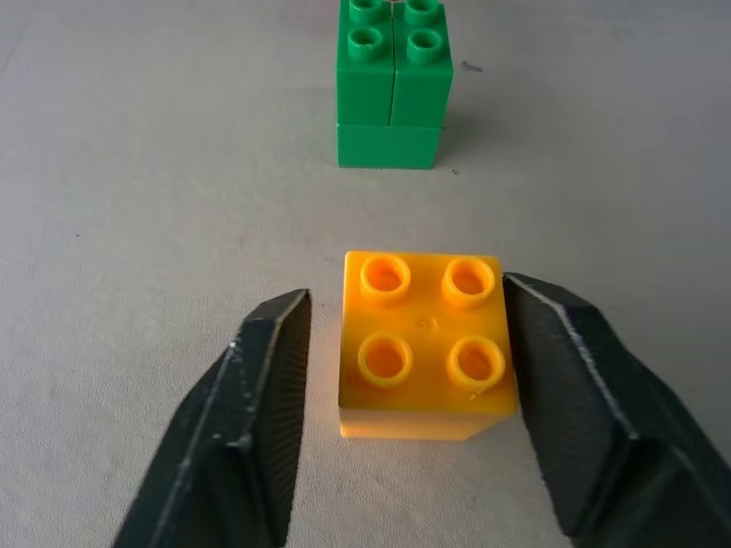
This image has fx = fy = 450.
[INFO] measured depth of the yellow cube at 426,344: 8.6 centimeters
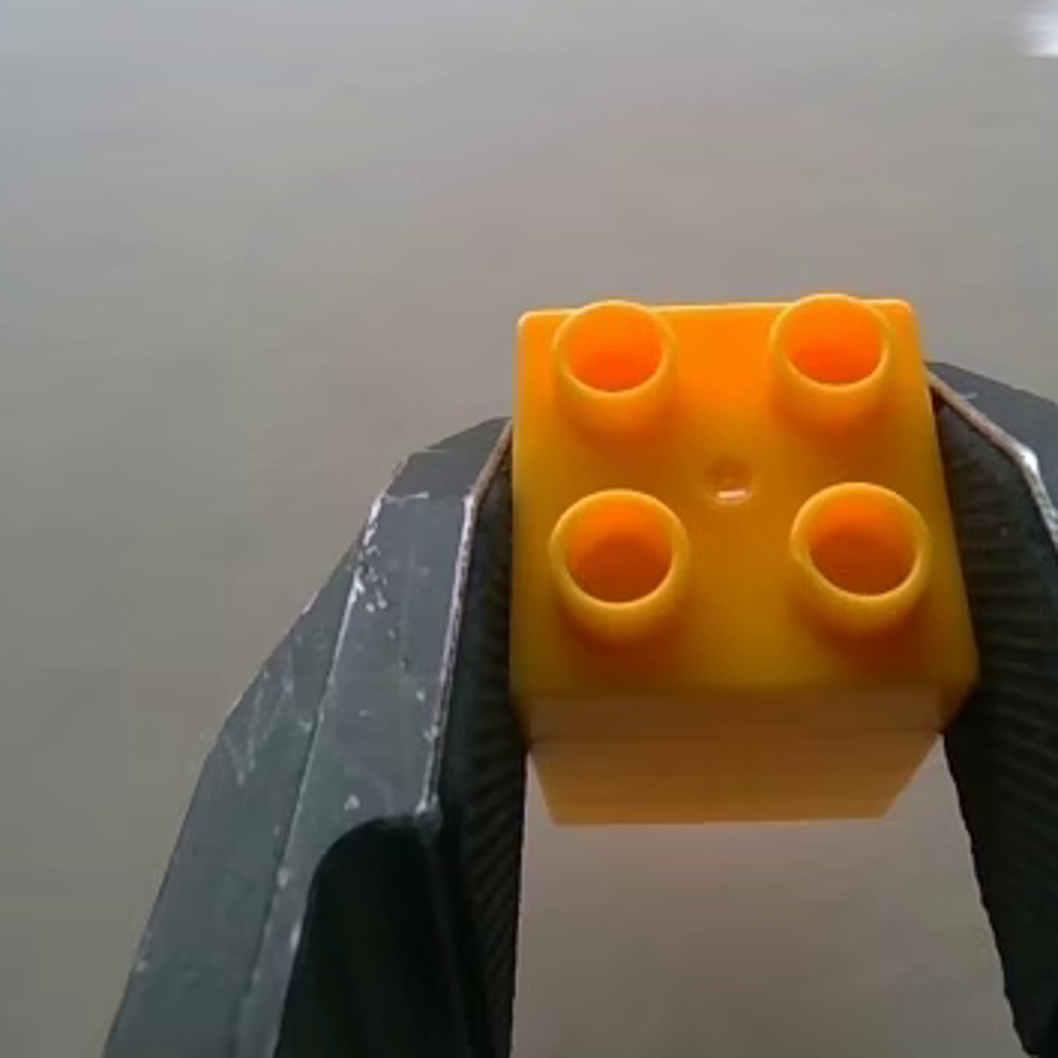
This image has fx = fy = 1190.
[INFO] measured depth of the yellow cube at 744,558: 8.2 centimeters
